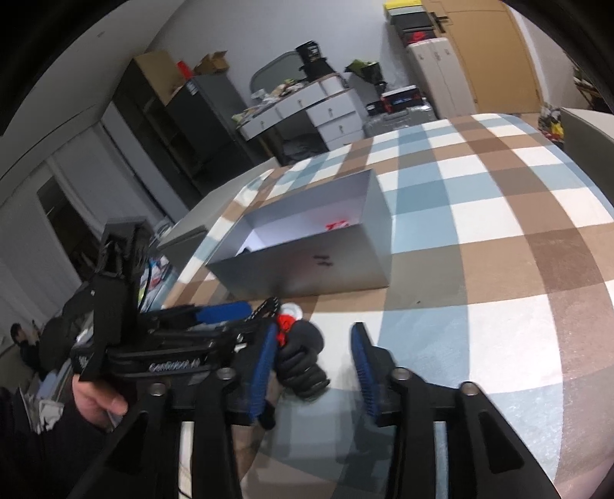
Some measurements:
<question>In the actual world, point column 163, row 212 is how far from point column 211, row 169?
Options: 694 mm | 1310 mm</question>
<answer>1310 mm</answer>
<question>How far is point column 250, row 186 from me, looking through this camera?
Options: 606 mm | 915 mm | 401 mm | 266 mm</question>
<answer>606 mm</answer>
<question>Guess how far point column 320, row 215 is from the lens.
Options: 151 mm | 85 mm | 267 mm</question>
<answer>267 mm</answer>
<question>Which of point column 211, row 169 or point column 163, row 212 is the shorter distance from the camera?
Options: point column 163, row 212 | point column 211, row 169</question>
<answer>point column 211, row 169</answer>
